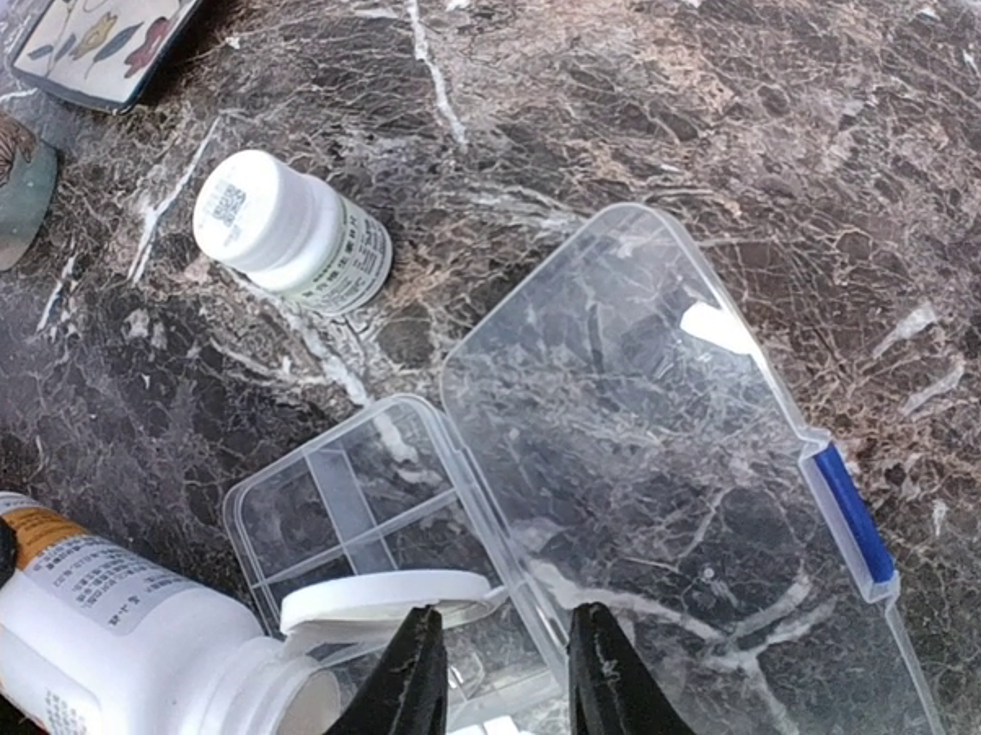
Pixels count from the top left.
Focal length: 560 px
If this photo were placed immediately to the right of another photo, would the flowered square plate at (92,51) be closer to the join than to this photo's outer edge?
Yes
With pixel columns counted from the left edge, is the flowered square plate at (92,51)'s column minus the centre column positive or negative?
Negative
